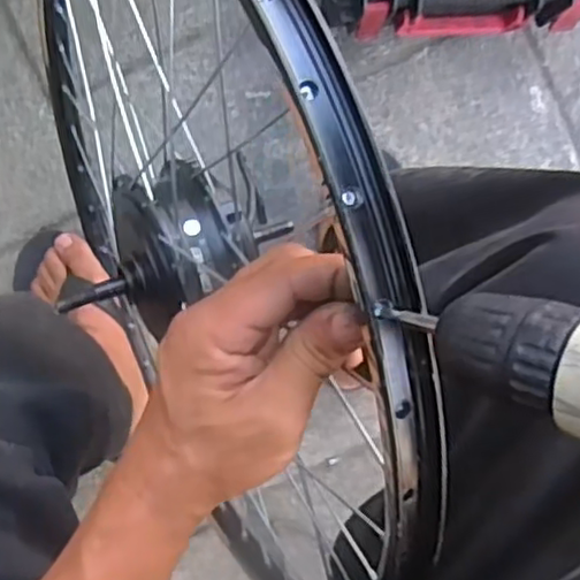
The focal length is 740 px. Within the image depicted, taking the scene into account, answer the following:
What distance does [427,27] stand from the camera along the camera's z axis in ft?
2.596

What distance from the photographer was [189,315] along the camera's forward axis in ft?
1.051

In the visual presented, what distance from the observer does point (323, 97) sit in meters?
0.308

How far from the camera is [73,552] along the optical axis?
0.330 metres

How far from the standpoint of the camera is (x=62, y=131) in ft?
2.392

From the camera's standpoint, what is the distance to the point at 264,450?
1.049ft

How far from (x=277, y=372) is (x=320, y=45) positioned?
137mm

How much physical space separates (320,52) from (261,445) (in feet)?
0.541

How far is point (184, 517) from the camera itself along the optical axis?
33.4 centimetres

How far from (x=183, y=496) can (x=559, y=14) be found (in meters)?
0.635

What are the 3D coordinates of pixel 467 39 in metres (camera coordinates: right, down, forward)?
(0.179, -0.263, 0.836)

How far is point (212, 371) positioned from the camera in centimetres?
31.8

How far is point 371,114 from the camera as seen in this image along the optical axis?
0.827 metres

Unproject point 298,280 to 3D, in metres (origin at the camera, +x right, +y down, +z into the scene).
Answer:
(0.002, -0.004, 0.319)

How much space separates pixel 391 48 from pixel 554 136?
7.61 inches

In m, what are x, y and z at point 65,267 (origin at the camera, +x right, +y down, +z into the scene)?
(-0.238, -0.023, 0.750)
